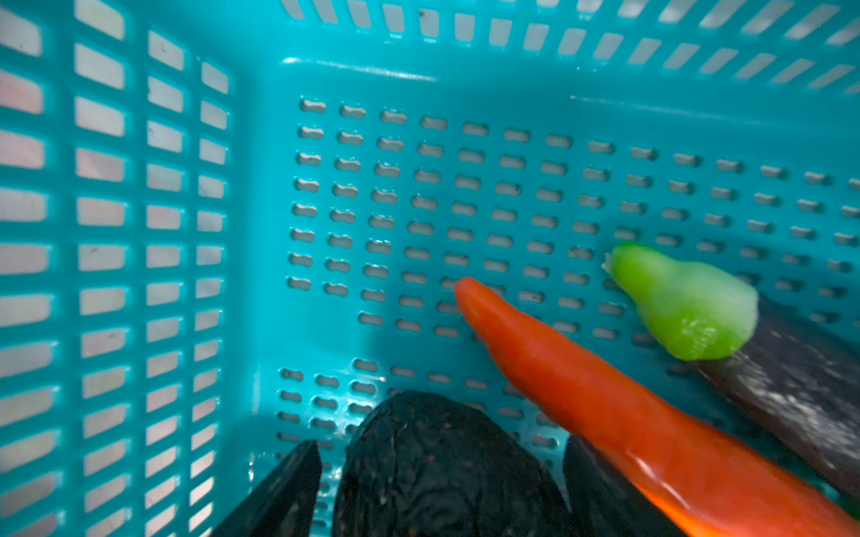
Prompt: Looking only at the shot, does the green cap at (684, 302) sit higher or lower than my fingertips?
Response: Higher.

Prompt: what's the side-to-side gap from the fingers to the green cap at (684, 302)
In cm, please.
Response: 7.8 centimeters to the right.

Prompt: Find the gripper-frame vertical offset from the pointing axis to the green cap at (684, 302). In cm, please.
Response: 4.0 centimeters up.

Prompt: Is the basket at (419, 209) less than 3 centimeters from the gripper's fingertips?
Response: No.

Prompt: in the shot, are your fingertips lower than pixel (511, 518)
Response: No.

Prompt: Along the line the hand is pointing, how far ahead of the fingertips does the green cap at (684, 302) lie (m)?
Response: ~0.019 meters.

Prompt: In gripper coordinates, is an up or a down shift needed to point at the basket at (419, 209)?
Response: Up.

